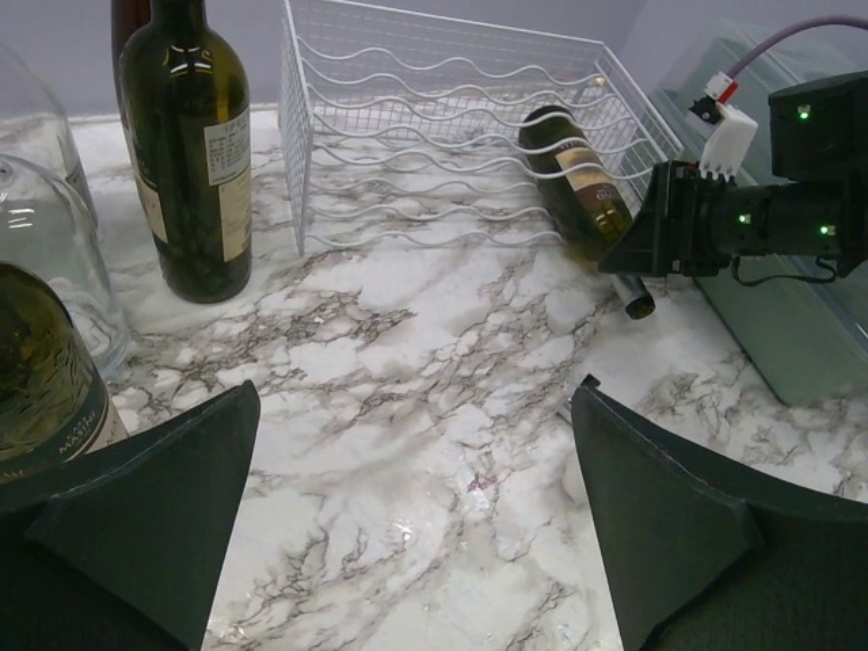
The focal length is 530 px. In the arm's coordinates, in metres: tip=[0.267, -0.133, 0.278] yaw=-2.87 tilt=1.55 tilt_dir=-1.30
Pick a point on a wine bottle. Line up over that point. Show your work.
Wine bottle: pixel (185, 91)
Spot straight below the gripper: (330, 602)
Offset right in the image ~ -0.131 m
Offset up in the image ~ 0.225 m
Image right, in the arm's axes = (cos(yaw), sin(yaw)) = (cos(-2.87), sin(-2.87)) = (-0.963, -0.268)
Image up, in the arm's axes = (-sin(yaw), cos(yaw)) = (0.268, -0.963)
Move = offset right * image right + offset up * image up = -0.131 * (-0.963, -0.268) + 0.225 * (0.268, -0.963) = (0.186, -0.182) m
New position = tip + move = (0.267, -0.133) + (0.186, -0.182) = (0.453, -0.315) m
Distance to move = sqrt(0.186**2 + (-0.182)**2) = 0.260 m
Already lined up (within 0.02 m)? 0.260 >= 0.02, so no
